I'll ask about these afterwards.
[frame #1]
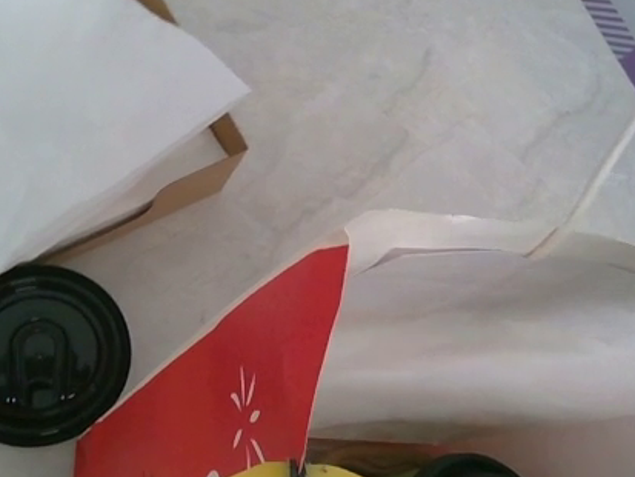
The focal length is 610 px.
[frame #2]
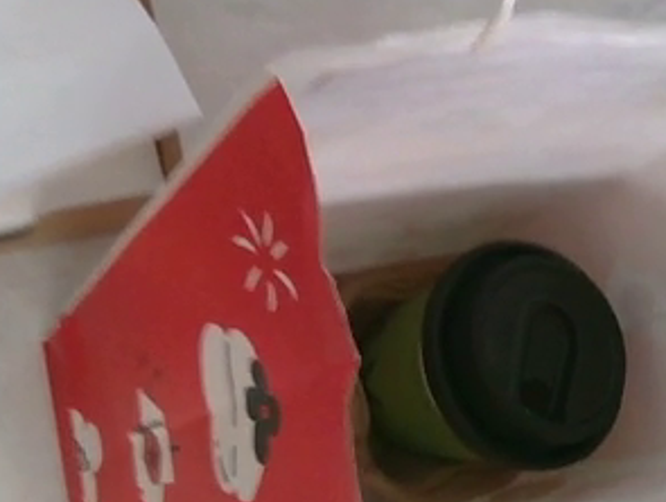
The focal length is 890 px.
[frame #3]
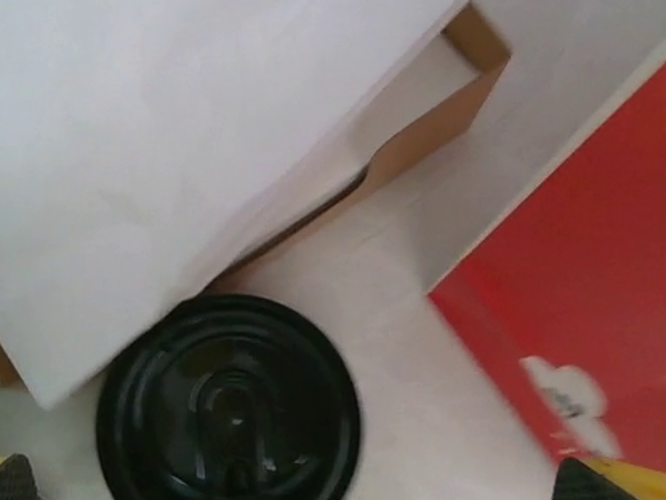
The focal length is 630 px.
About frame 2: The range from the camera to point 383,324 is 38 cm.
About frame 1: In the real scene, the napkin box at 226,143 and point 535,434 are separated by 24 cm, point to point.
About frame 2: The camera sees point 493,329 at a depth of 34 cm.
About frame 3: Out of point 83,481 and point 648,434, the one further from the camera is point 83,481.
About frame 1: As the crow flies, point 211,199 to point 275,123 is 8 cm.
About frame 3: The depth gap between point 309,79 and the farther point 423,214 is 7 cm.
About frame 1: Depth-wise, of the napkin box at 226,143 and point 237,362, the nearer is point 237,362.
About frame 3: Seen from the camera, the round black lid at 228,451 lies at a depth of 22 cm.
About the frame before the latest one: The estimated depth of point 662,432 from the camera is 36 cm.
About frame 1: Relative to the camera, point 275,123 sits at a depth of 45 cm.
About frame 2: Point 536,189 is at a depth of 35 cm.
